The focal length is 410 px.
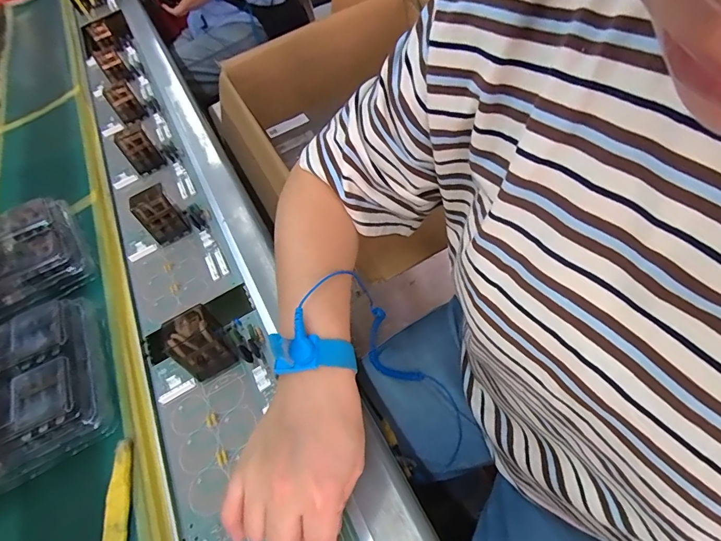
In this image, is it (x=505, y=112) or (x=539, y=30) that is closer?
(x=539, y=30)

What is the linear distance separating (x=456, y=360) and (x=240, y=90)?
0.598 meters

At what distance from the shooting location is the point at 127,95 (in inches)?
26.66

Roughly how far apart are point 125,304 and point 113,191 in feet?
0.724

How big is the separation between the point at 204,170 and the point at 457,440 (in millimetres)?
481

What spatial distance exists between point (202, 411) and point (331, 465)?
187 mm

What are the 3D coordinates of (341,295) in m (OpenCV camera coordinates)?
(-0.014, 0.019, 0.308)

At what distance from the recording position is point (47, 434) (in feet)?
1.135

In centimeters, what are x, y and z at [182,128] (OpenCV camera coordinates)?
(-28.1, -22.5, 64.7)

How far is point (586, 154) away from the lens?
19.5 centimetres

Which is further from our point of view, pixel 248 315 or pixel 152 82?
pixel 152 82

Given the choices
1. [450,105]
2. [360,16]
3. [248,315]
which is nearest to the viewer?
[450,105]

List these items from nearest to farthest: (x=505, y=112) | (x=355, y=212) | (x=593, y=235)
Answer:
(x=593, y=235), (x=505, y=112), (x=355, y=212)

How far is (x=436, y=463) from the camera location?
1.633 feet

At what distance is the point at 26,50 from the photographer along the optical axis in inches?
40.24

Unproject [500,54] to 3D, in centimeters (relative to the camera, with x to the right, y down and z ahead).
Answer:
(7.3, -11.4, 21.5)

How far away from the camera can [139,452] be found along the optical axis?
35.6 cm

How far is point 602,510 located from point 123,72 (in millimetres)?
964

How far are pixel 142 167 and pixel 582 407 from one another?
2.063ft

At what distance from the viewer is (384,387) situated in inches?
20.32

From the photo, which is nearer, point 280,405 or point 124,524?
point 280,405

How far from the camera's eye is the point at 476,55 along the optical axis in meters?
0.225

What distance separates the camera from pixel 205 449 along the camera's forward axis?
35.8 centimetres
